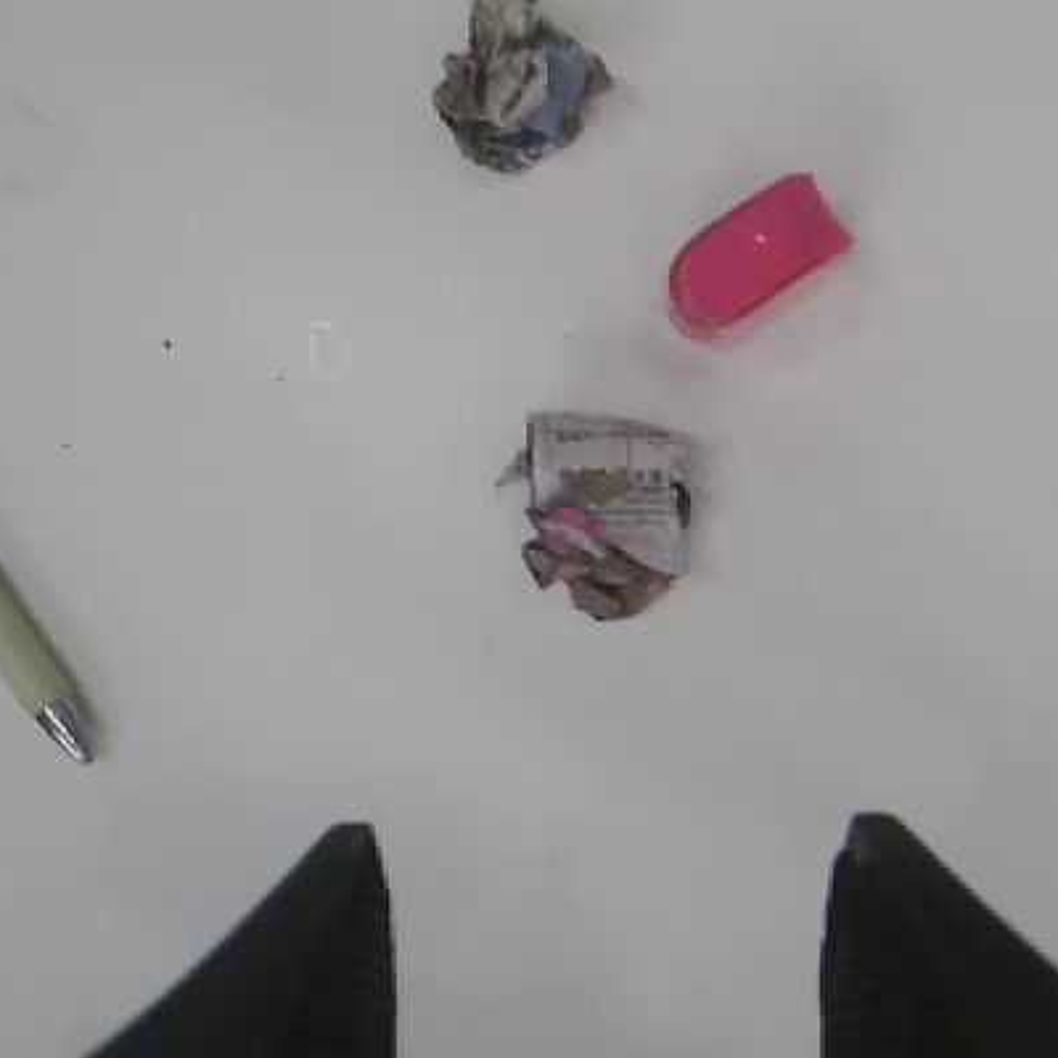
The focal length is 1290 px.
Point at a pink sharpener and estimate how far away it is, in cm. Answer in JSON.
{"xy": [755, 255], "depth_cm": 25.6}
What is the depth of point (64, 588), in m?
0.319
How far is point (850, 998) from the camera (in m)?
0.109
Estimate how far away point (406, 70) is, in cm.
29.6
